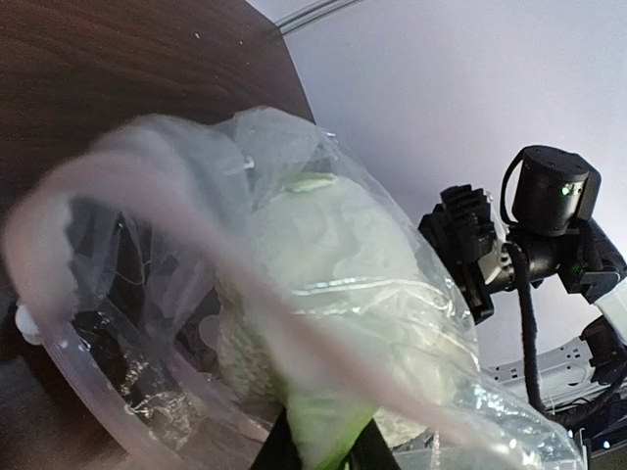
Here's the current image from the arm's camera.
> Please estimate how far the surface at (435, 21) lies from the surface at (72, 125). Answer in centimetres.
approx 68 cm
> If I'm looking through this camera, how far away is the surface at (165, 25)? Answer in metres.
I'd say 0.24 m.
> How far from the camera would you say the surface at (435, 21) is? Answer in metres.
About 0.55 m from the camera.
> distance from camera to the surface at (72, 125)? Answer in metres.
Around 0.14 m.
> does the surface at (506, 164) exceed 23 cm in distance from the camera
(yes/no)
Yes.
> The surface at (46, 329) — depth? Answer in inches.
4 in, roughly.
